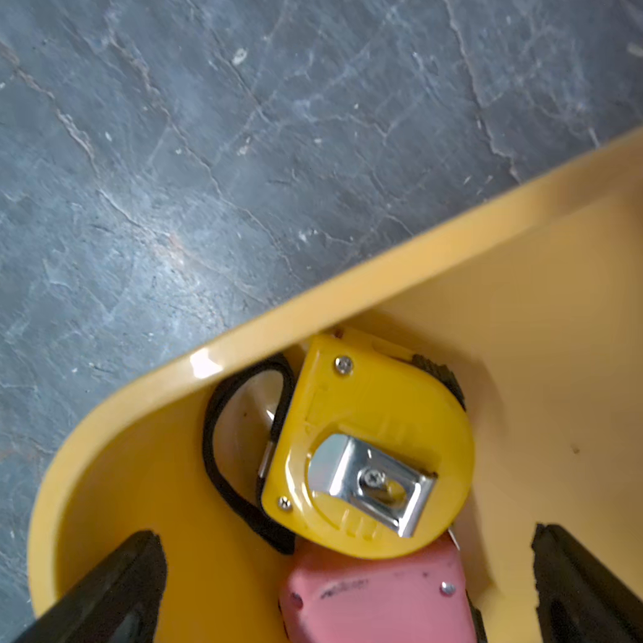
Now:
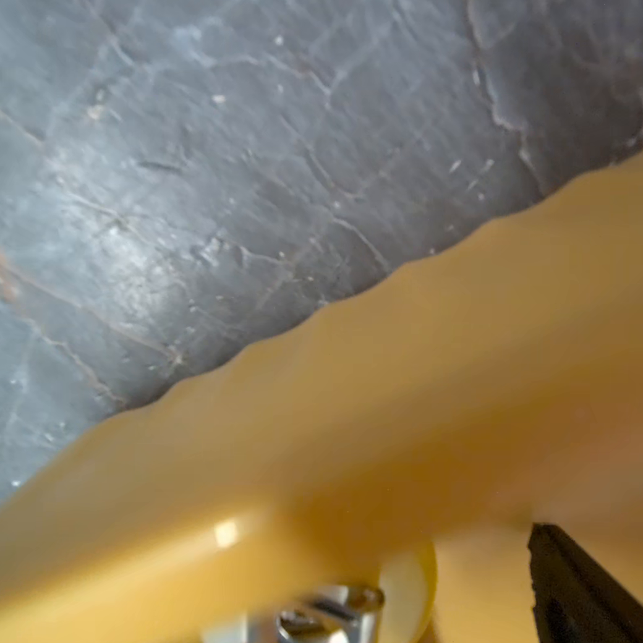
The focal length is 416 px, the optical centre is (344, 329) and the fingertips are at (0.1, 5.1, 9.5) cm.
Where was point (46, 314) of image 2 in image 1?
[198, 277]
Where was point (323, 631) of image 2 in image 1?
[386, 496]
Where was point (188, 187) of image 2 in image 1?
[295, 195]
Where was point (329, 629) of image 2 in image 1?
[392, 495]
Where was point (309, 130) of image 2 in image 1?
[372, 159]
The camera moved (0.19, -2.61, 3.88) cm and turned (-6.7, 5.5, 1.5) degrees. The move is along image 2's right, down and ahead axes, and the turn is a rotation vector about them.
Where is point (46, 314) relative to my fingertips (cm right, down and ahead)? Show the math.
In image 1: (198, 277)
Lens distortion: small
Without the rotation = (198, 277) rotated by (6.7, -5.5, -1.5) degrees = (146, 228)
Shift in x = 146 - 46 = 100 px
Pixels from centre = 146 - 344 = -198 px
Depth = (focal length * move right - pixels from centre * move ahead) / shift = (416 * 0.19 - (-198) * 3.88) / 100 = (79.04 - (-768.24)) / 100 = 847.28 / 100 = 8.5 cm
Right of the camera = (x - centre x) * depth / focal length = (46 - 344) * 8.5 / 416 = -6.1 cm
Down from the camera = (y - centre y) * depth / focal length = (314 - 329) * 8.5 / 416 = -0.3 cm
From the fingertips = (right, down, depth) - fingertips = (-6.1, -0.3, 8.5) - (0.1, 5.1, 9.5) = (-6.2, -5.4, -1.0) cm
Would closing now pinch that exact spot? no
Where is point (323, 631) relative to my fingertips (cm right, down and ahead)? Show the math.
In image 1: (386, 496)
Lens distortion: small
Without the rotation = (386, 496) rotated by (6.7, -5.5, -1.5) degrees = (349, 440)
Shift in y = 440 - 631 = -191 px
Pixels from centre = 440 - 329 = 111 px
Depth = (focal length * move down - pixels from centre * move ahead) / shift = (416 * (-2.61) - 111 * 3.88) / (-191) = (-1085.76 - 430.68) / (-191) = -1516.44 / (-191) = 7.9 cm
Right of the camera ≈ -0.4 cm
Down from the camera ≈ 5.4 cm
From the fingertips = (right, down, depth) - fingertips = (-0.4, 5.4, 7.9) - (0.1, 5.1, 9.5) = (-0.5, 0.3, -1.6) cm
Would closing now pinch that exact spot? yes
